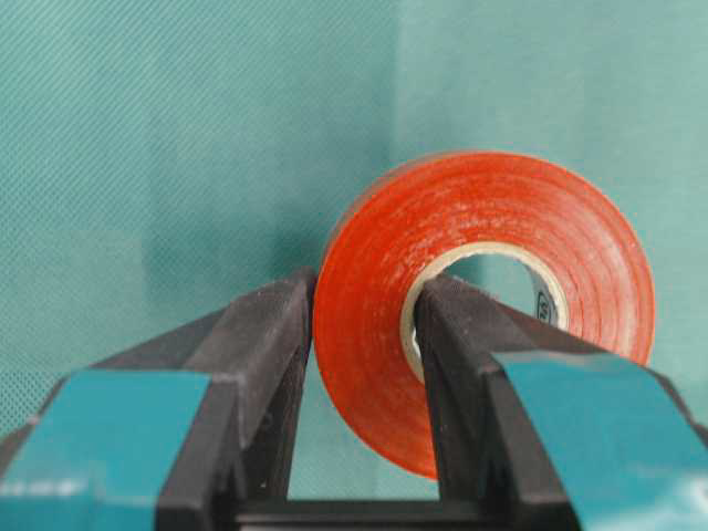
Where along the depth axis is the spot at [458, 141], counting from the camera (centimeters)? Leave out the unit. 18.9
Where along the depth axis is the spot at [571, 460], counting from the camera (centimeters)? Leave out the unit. 6.9
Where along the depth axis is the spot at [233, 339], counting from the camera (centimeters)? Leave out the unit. 10.6
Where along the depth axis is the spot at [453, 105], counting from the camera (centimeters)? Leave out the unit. 18.8
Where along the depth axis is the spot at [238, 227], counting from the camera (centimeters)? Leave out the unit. 18.6
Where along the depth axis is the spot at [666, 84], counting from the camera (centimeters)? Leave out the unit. 19.4
